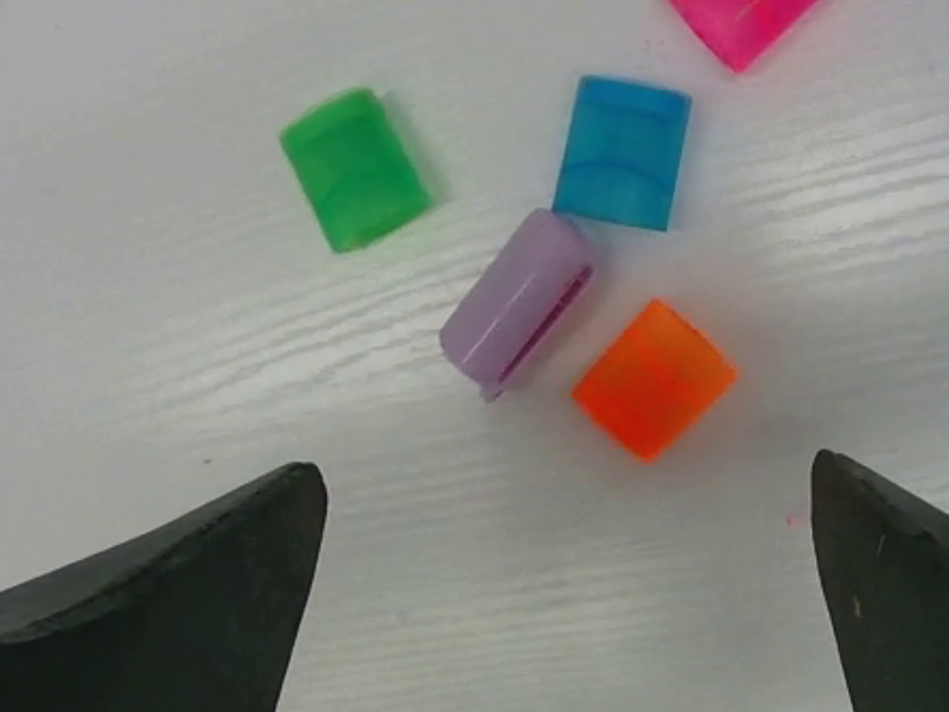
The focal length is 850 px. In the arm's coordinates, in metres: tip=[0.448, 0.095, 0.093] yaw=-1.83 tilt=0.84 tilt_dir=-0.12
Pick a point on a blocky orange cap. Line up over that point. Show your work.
Blocky orange cap: at (663, 373)
Spot straight below the gripper: (609, 437)
Error right in the picture ~ 0.014 m
Error up in the picture ~ 0.016 m
Picture right, in the arm's axes = (cos(yaw), sin(yaw)) = (cos(-1.83), sin(-1.83)) = (-0.256, -0.967)
Picture up, in the arm's axes = (-sin(yaw), cos(yaw)) = (0.967, -0.256)
Move = error right * picture right + error up * picture up = 0.014 * (-0.256, -0.967) + 0.016 * (0.967, -0.256) = (0.012, -0.018) m
Target = tip + move = (0.448, 0.095) + (0.012, -0.018) = (0.460, 0.077) m
Distance to move = sqrt(0.012**2 + (-0.018)**2) = 0.022 m
Lined up already (within 0.02 m)? 0.022 >= 0.02, so no
